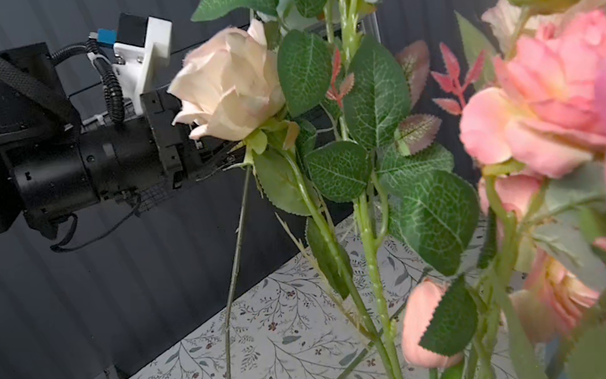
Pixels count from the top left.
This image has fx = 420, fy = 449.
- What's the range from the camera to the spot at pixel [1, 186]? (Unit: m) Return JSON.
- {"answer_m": 0.33}
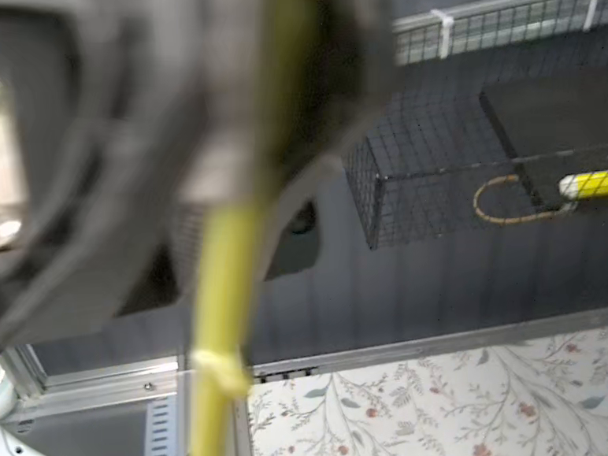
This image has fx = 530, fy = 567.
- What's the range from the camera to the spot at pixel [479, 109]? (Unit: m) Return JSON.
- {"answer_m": 0.57}
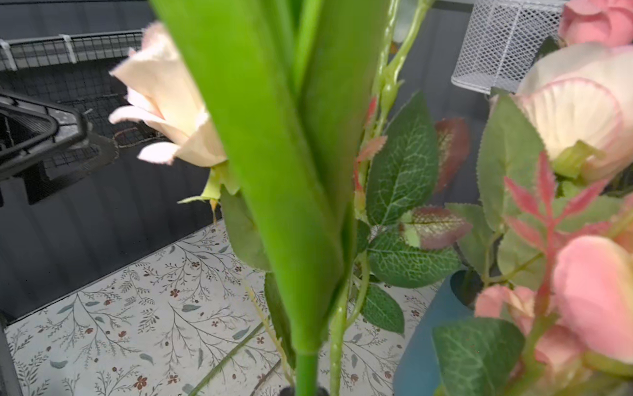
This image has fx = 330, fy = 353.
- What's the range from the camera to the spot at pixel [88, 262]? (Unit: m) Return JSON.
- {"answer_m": 0.64}
